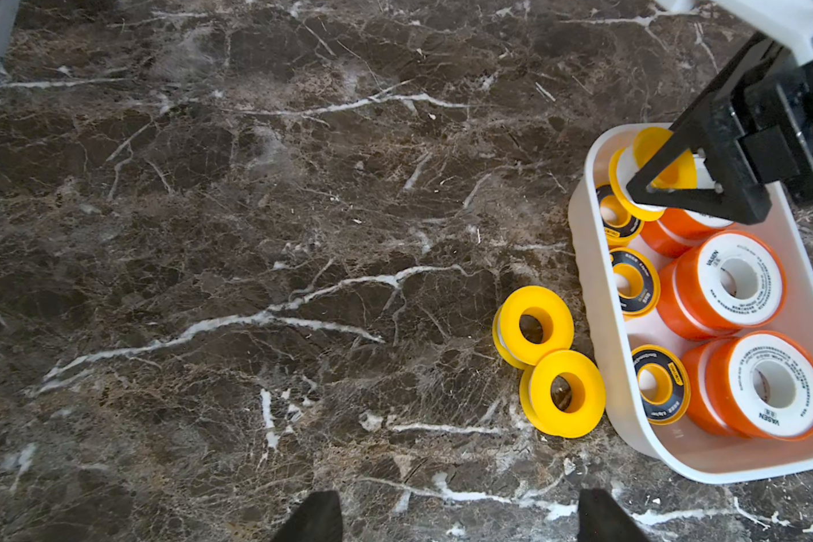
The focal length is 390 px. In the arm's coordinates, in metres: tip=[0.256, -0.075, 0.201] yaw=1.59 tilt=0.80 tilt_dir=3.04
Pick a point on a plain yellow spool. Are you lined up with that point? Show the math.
Plain yellow spool: pixel (531, 300)
Going straight down, the gripper lands at: (423, 454)
Error right in the image ≈ 0.080 m
Error up in the image ≈ 0.103 m
Image right, in the arm's axes = (cos(yaw), sin(yaw)) = (cos(1.59), sin(1.59)) = (-0.019, 1.000)
Image up, in the arm's axes = (-sin(yaw), cos(yaw)) = (-1.000, -0.019)
Move = error right · image right + error up · image up = 0.080 · (-0.019, 1.000) + 0.103 · (-1.000, -0.019) = (-0.105, 0.078) m
New position = tip + move = (0.256, -0.075) + (-0.105, 0.078) = (0.151, 0.003) m
Distance to move = √((-0.105)² + 0.078²) = 0.131 m
Lined up (within 0.02 m)? 0.131 ≥ 0.02, so no
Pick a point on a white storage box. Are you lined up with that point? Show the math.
White storage box: pixel (711, 458)
Going straight down, the gripper lands at: (423, 454)
Error right in the image ≈ 0.203 m
Error up in the image ≈ -0.003 m
Image right, in the arm's axes = (cos(yaw), sin(yaw)) = (cos(1.59), sin(1.59)) = (-0.019, 1.000)
Image up, in the arm's axes = (-sin(yaw), cos(yaw)) = (-1.000, -0.019)
Move = error right · image right + error up · image up = 0.203 · (-0.019, 1.000) + (-0.003) · (-1.000, -0.019) = (-0.001, 0.203) m
New position = tip + move = (0.256, -0.075) + (-0.001, 0.203) = (0.255, 0.128) m
Distance to move = √((-0.001)² + 0.203²) = 0.203 m
Lined up (within 0.02 m)? 0.203 ≥ 0.02, so no
